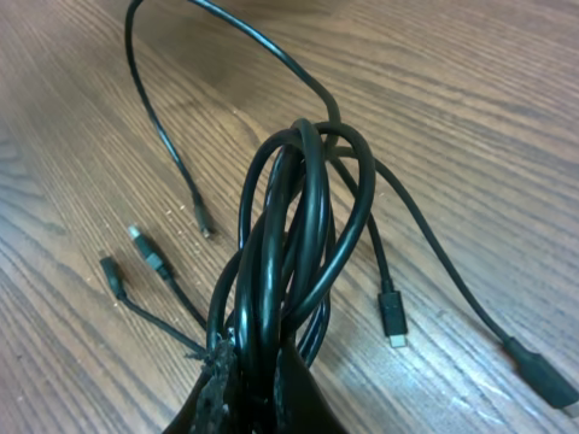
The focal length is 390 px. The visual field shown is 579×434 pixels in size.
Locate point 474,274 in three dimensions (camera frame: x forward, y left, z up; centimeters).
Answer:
(21.8, -10.1, -3.1)

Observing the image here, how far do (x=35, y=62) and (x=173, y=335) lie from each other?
0.358 metres

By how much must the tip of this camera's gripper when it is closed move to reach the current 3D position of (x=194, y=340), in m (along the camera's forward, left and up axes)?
(0.141, 0.053, -0.041)

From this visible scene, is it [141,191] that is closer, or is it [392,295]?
[392,295]

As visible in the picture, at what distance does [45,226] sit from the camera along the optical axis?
0.992ft

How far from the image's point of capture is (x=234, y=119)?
1.001 feet

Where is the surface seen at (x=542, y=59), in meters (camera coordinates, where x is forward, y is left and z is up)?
(0.268, -0.169, 0.106)

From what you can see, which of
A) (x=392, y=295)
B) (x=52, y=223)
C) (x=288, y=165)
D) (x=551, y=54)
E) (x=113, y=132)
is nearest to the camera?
(x=288, y=165)

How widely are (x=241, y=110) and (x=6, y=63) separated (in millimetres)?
314

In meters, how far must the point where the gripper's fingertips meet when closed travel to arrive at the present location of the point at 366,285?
0.142

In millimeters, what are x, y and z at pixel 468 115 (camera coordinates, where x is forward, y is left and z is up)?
(262, -117, 67)

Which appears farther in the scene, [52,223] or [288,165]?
[52,223]

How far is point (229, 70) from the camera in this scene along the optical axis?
13.04 inches

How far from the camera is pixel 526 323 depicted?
0.203m

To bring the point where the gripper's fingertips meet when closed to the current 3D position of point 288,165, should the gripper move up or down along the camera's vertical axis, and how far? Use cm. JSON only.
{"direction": "up", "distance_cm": 4.8}

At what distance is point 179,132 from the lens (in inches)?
12.34

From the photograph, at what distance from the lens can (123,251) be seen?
0.275 meters

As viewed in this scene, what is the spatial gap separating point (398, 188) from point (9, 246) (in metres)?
0.301

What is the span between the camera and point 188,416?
0.060 meters

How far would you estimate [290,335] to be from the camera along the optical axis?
0.307ft

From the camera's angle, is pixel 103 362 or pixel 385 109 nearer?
pixel 103 362

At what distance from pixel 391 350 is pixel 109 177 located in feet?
0.804

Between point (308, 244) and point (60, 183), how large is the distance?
0.981ft

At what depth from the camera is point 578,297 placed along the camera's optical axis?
0.667ft

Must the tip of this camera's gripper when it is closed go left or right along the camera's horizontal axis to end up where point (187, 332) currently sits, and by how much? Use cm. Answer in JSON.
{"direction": "left", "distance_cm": 5.8}

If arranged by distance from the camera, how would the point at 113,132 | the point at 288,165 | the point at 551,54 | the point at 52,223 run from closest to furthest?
1. the point at 288,165
2. the point at 551,54
3. the point at 52,223
4. the point at 113,132

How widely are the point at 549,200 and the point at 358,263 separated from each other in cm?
11.2
